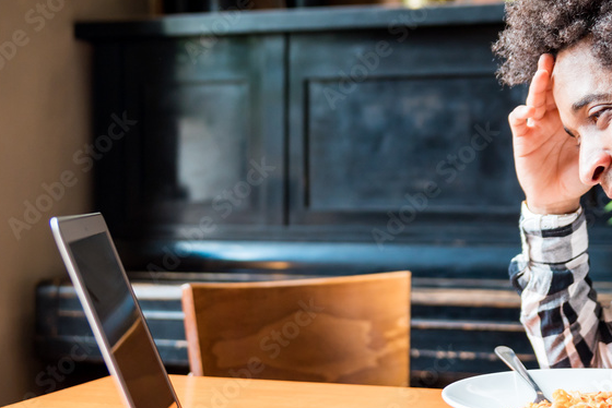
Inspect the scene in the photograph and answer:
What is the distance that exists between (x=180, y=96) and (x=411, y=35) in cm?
72

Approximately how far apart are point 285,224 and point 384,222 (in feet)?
0.98

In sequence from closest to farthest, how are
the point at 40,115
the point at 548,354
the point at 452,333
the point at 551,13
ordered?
the point at 551,13
the point at 548,354
the point at 452,333
the point at 40,115

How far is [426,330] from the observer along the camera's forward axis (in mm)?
2130

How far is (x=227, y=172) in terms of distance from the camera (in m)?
2.61

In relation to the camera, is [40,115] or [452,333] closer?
[452,333]

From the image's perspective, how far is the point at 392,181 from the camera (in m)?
2.48

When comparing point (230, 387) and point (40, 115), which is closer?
point (230, 387)

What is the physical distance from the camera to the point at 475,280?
2.23 meters

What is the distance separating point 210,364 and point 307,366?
19 centimetres

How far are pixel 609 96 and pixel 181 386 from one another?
75cm

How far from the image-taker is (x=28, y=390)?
2.47m

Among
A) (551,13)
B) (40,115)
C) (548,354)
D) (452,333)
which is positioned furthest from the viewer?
(40,115)

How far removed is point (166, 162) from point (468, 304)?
41.7 inches

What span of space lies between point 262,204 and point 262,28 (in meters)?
0.51

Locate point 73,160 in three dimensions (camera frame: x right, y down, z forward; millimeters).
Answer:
(-712, -132, 2662)

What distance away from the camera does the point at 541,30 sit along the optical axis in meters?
1.24

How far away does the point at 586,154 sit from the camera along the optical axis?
1.17 meters

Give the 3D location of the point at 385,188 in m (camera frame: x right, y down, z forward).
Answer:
(0.23, -0.05, 2.49)

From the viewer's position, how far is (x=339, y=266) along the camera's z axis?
7.98ft

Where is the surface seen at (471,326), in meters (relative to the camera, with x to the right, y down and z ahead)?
(0.40, 0.30, 2.10)

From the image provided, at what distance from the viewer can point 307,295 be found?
66.3 inches

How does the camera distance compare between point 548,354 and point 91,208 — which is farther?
point 91,208
